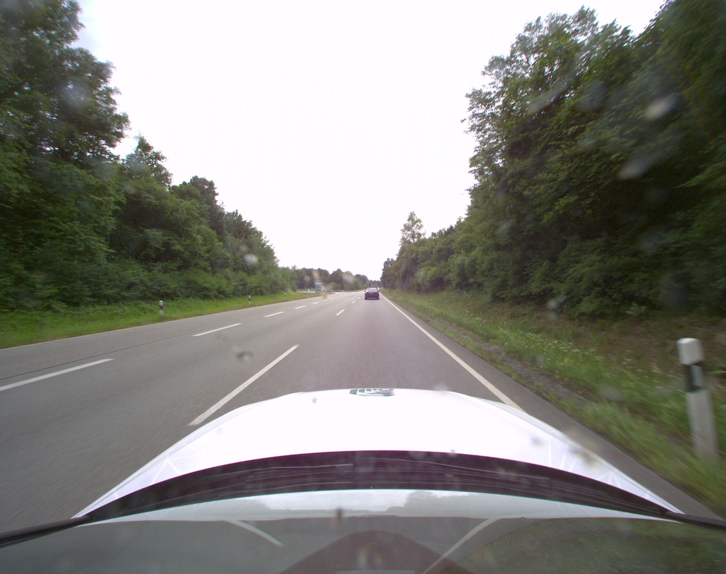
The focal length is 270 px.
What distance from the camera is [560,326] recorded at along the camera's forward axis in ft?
27.9

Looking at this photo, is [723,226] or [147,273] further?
[147,273]

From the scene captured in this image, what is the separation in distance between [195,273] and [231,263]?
8542mm

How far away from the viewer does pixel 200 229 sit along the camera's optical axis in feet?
99.3

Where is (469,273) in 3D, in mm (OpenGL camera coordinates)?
(7491, 882, -20080)

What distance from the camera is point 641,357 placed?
541 cm

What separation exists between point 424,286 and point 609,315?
25.8m

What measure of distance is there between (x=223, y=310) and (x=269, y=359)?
1625 cm

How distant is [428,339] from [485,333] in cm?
196

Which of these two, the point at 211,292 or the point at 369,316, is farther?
the point at 211,292

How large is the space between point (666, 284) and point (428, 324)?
6.74 meters

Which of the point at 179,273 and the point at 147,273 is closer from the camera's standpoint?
the point at 147,273

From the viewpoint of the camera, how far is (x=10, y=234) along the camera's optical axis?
13.7 m

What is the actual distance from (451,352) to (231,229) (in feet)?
182

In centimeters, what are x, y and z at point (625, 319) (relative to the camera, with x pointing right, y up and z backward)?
(653, -85, -690)

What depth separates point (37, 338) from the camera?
8.58 meters

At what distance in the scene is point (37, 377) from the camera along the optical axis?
4843mm

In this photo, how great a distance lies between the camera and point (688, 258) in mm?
5773

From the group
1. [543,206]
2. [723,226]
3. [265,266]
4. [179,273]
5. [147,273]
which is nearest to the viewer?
[723,226]

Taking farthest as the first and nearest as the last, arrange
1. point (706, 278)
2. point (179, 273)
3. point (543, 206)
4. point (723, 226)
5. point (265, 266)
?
point (265, 266) > point (179, 273) > point (543, 206) > point (706, 278) > point (723, 226)

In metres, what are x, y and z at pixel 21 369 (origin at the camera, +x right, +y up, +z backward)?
(-6.79, -1.63, -5.33)

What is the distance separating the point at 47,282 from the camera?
509 inches

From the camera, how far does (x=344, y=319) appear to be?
1304cm
